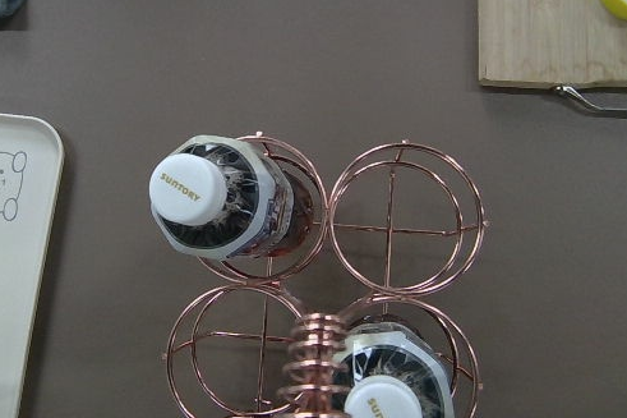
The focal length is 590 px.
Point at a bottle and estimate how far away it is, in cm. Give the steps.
Position in the image: (225, 203)
Edges: (231, 138), (231, 257)
Apparent size = 257 - 138 = 119 px
True size ~ 6.1 cm
Depth = focal length * true size / apparent size = 590 * 6.1 / 119 = 30.2 cm
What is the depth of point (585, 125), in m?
0.50
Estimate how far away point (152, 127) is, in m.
0.52
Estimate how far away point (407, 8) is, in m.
0.52
